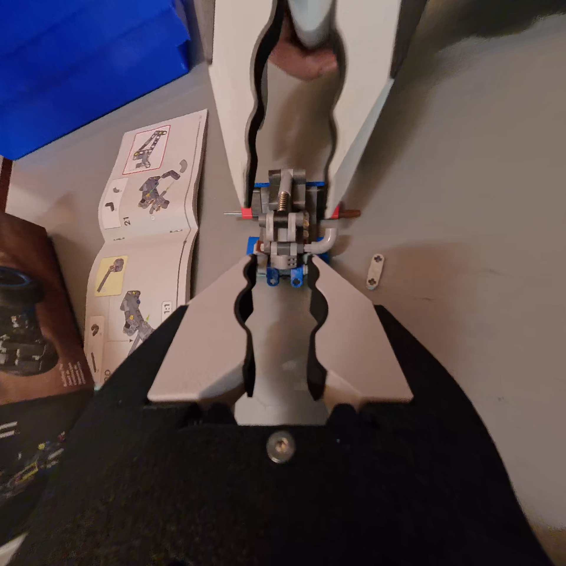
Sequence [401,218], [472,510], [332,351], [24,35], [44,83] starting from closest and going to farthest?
[472,510]
[332,351]
[401,218]
[24,35]
[44,83]

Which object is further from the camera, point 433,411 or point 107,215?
point 107,215

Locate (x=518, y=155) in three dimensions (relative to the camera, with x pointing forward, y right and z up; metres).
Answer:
(0.158, 0.157, 0.085)

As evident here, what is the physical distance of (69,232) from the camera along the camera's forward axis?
0.251 meters

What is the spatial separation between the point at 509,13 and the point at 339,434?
32.0 cm

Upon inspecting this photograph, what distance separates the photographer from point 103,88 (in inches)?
10.13

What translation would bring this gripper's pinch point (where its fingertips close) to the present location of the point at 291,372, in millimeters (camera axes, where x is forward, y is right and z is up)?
(9, 6, -76)

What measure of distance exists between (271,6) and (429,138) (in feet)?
0.453

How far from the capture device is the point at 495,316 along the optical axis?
0.140 metres

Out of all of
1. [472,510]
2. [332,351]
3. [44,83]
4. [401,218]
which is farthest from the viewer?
[44,83]

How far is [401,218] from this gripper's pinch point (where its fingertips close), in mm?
91

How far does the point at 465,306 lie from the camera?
0.145 metres

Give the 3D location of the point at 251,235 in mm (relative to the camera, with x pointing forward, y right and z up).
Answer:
(195, -26, 39)

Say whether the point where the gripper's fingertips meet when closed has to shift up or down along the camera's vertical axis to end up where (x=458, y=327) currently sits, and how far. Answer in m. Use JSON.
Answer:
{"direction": "down", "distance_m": 0.041}

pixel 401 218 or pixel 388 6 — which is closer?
pixel 388 6

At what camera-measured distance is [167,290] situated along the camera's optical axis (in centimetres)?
19.2

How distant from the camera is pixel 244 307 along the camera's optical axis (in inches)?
4.02

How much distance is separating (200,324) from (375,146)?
0.619 feet

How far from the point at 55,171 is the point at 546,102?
1.529 feet

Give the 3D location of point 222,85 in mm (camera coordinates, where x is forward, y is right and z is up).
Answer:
(112, -28, 93)

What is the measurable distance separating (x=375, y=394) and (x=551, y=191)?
7.37 inches

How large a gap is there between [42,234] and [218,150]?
0.666ft

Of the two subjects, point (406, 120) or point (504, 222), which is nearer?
point (504, 222)

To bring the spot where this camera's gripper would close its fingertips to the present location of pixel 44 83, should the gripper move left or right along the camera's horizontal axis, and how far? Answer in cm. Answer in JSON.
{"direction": "left", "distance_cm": 24.0}

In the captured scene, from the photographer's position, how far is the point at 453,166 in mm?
167

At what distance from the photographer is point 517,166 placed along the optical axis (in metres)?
0.156

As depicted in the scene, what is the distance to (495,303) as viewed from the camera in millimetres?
142
